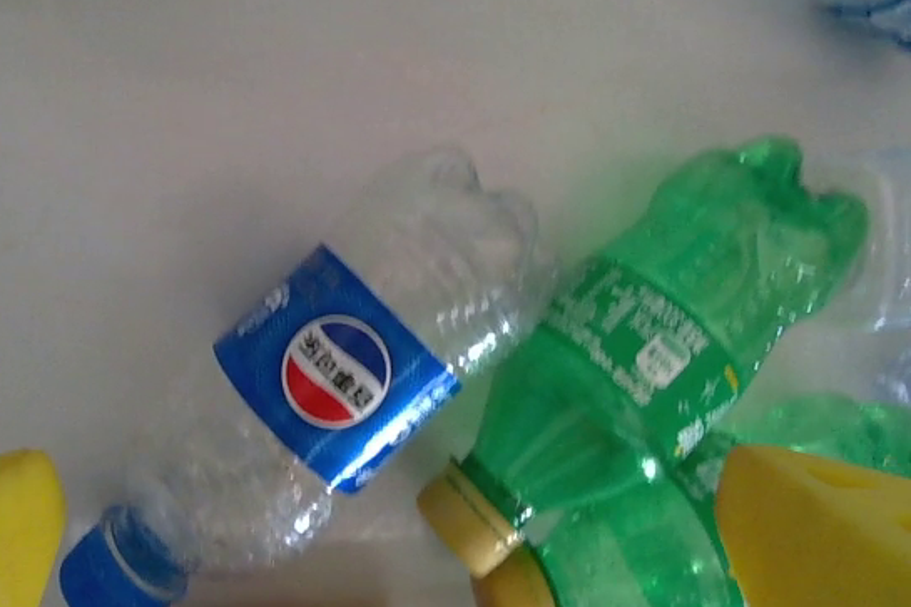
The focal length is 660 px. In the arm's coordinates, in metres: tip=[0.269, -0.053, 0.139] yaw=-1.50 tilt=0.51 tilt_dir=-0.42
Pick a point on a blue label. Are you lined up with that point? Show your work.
Blue label: pixel (345, 372)
Spot straight below the gripper: (313, 380)
Offset right in the image ≈ 0.007 m
Offset up in the image ≈ 0.001 m
Image right, in the arm's axes = (cos(yaw), sin(yaw)) = (cos(-1.50), sin(-1.50)) = (0.071, -0.997)
Image up, in the arm's axes = (-sin(yaw), cos(yaw)) = (0.997, 0.071)
Move = offset right × image right + offset up × image up = 0.007 × (0.071, -0.997) + 0.001 × (0.997, 0.071) = (0.001, -0.007) m
New position = tip + move = (0.269, -0.053) + (0.001, -0.007) = (0.270, -0.060) m
Length of the move = √(0.001² + (-0.007)²) = 0.007 m
Lined up (within 0.02 m)? 0.007 < 0.02, so yes
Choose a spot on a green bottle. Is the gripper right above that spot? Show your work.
Green bottle: pixel (661, 340)
Spot straight below the gripper: (313, 380)
Offset right in the image ≈ 0.097 m
Offset up in the image ≈ 0.005 m
Image right, in the arm's axes = (cos(yaw), sin(yaw)) = (cos(-1.50), sin(-1.50)) = (0.071, -0.997)
Image up, in the arm's axes = (-sin(yaw), cos(yaw)) = (0.997, 0.071)
Move = offset right × image right + offset up × image up = 0.097 × (0.071, -0.997) + 0.005 × (0.997, 0.071) = (0.012, -0.096) m
New position = tip + move = (0.269, -0.053) + (0.012, -0.096) = (0.281, -0.149) m
Length of the move = √(0.012² + (-0.096)²) = 0.097 m
Lined up (within 0.02 m)? 0.097 ≥ 0.02, so no
